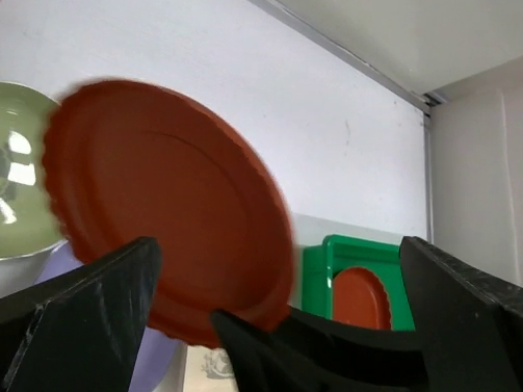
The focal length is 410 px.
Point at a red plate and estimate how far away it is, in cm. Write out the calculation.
Location: (141, 162)
Endpoints: (60, 103), (285, 315)
Size in the image = √((285 − 60)² + (315 − 103)²) = 309 px
Actual size ≈ 16.3 cm
Distance from the camera = focal length × actual size ÷ size in the image = 410 × 16.3 ÷ 309 = 21.6 cm
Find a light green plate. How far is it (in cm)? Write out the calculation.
Location: (5, 219)
Endpoints: (9, 83), (9, 256)
Size in the image = 256 − 83 = 173 px
Actual size ≈ 14.2 cm
Distance from the camera = focal length × actual size ÷ size in the image = 410 × 14.2 ÷ 173 = 33.7 cm
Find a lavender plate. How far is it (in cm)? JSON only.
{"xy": [156, 350], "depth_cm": 39.9}
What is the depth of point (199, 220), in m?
0.23
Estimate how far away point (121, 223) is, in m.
0.25
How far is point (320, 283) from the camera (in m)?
0.54
